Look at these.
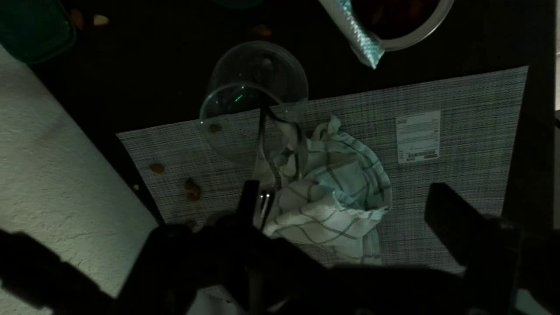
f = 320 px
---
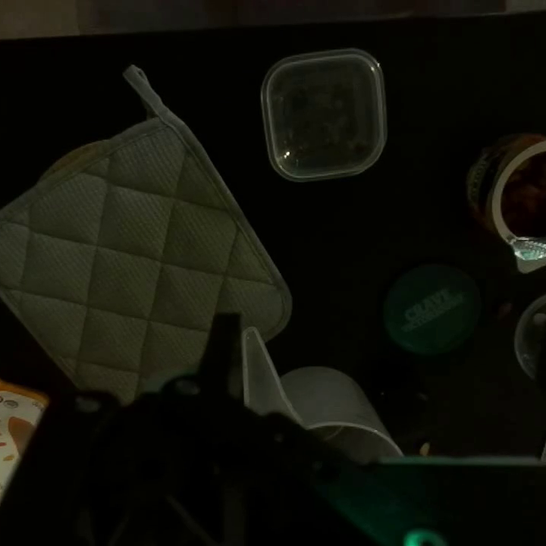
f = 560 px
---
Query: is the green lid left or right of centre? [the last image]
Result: right
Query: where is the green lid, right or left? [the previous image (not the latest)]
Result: left
